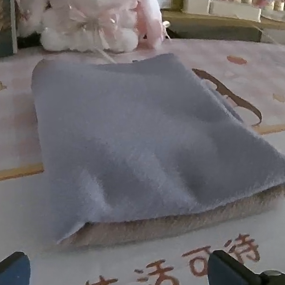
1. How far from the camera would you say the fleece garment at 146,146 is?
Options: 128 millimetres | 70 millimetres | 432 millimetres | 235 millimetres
235 millimetres
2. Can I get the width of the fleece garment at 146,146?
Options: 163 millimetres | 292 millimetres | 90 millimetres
163 millimetres
